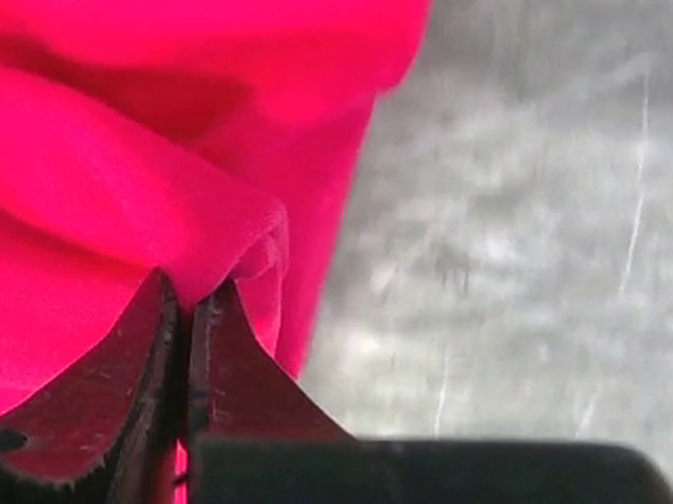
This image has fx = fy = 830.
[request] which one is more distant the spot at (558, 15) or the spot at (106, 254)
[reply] the spot at (558, 15)
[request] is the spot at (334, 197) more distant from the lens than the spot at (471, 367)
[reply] no
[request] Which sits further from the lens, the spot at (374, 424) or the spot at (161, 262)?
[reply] the spot at (374, 424)
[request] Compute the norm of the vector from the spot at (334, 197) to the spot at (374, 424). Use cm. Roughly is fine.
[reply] 9 cm
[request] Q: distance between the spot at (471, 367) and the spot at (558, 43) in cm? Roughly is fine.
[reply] 10 cm
